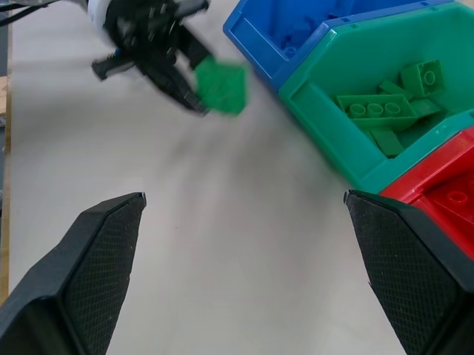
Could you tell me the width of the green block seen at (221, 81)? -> 3.4 centimetres.
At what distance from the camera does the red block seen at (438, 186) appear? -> 17.5 centimetres.
